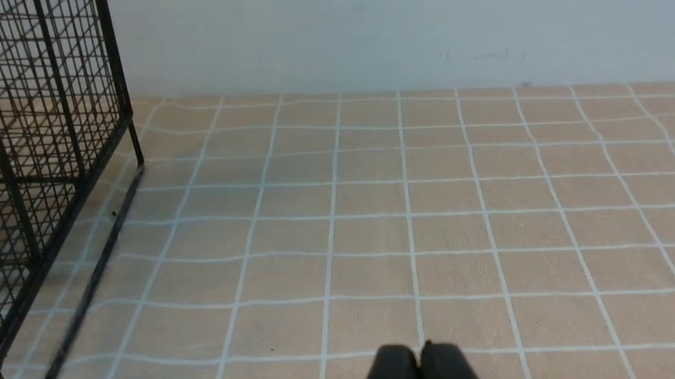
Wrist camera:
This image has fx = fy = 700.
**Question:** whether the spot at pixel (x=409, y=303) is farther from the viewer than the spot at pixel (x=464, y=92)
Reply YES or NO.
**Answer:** NO

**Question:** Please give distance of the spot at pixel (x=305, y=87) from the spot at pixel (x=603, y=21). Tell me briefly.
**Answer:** Straight line: 25.4cm.

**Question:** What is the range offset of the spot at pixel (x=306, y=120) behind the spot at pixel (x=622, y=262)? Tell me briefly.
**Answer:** About 16.9cm.

